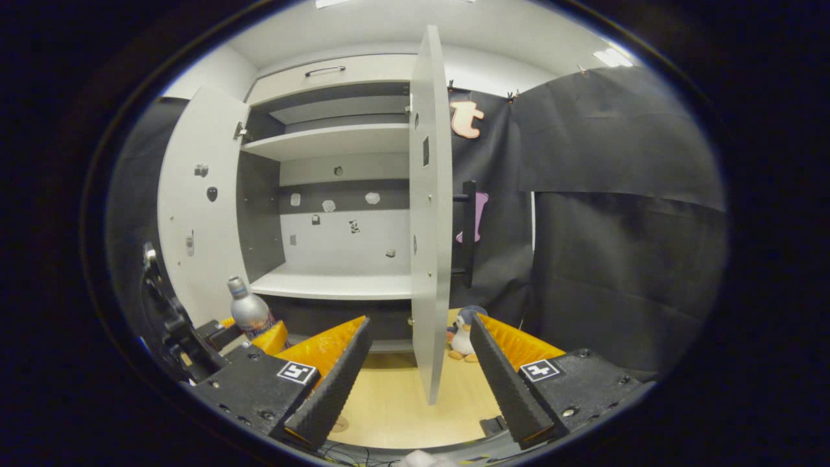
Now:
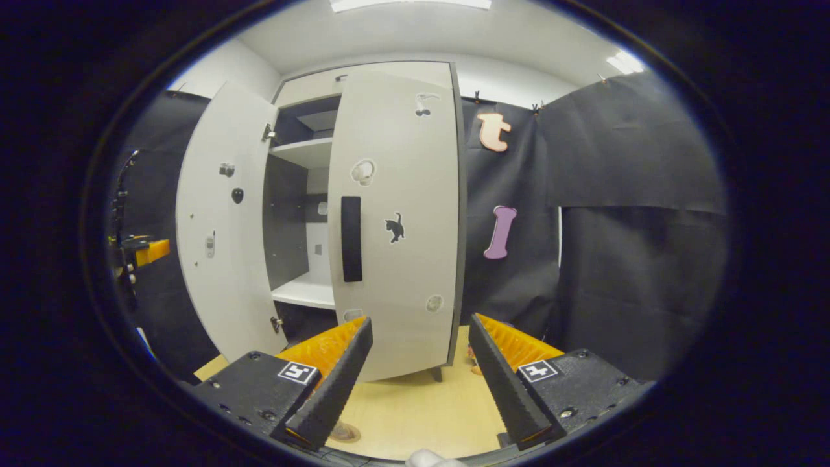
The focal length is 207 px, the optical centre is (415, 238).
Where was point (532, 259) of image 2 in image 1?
[505, 243]
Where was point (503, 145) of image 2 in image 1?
[475, 132]
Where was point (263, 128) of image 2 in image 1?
[235, 127]
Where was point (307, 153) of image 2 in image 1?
[279, 147]
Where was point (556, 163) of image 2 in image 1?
[529, 150]
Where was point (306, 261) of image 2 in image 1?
[282, 253]
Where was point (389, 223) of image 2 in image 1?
moved
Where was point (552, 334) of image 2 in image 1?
[529, 318]
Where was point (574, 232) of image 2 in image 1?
[547, 217]
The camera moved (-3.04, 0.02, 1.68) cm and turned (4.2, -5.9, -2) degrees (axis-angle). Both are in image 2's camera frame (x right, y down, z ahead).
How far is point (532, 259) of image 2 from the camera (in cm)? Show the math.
In image 1: (505, 243)
Lens distortion: too large to triangulate
Estimated depth ≈ 97.2 cm
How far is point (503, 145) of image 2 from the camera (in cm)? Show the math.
In image 1: (475, 132)
Lens distortion: too large to triangulate
Estimated depth ≈ 91.8 cm
